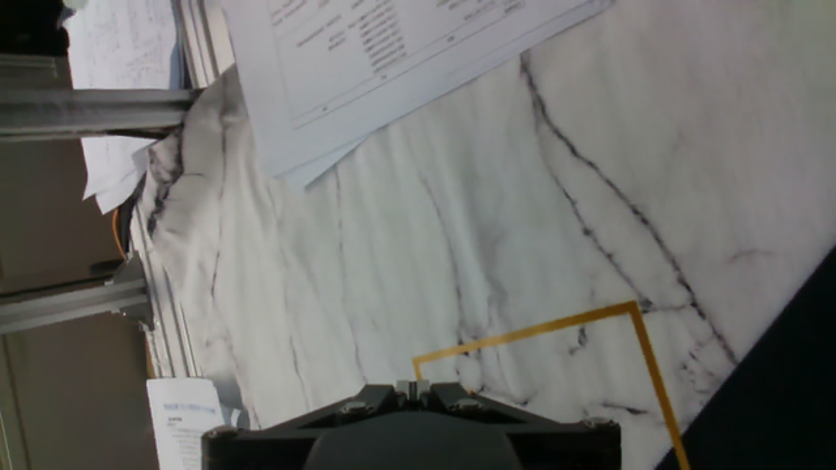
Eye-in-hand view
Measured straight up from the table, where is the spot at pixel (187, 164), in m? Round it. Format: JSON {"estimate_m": 0.03}
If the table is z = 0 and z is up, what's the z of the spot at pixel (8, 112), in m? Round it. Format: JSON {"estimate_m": 0.16}
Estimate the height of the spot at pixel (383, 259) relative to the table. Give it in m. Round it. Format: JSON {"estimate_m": 0.00}
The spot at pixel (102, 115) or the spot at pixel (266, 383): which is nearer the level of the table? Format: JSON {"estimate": "spot at pixel (266, 383)"}
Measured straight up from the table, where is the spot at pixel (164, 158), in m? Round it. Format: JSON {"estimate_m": 0.05}
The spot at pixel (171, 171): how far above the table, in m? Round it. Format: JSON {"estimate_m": 0.04}
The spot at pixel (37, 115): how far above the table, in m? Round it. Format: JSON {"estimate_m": 0.14}
